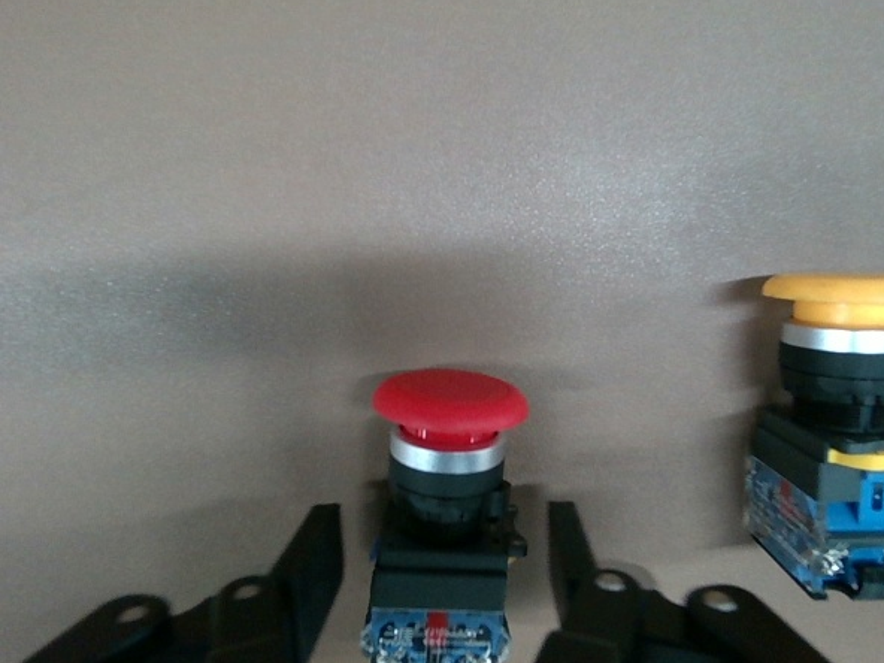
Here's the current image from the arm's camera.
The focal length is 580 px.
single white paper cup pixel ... not in frame
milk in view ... 0
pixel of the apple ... not in the image
